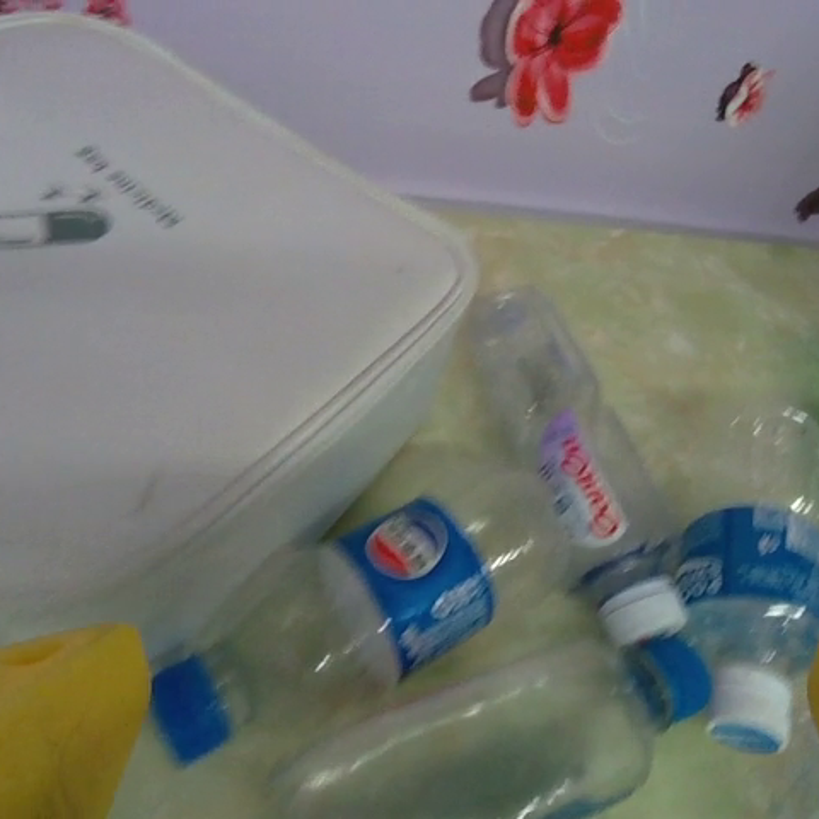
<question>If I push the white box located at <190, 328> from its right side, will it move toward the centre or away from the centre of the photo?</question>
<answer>Away from the centre.</answer>
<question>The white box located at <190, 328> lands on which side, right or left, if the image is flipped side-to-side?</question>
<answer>Right.</answer>
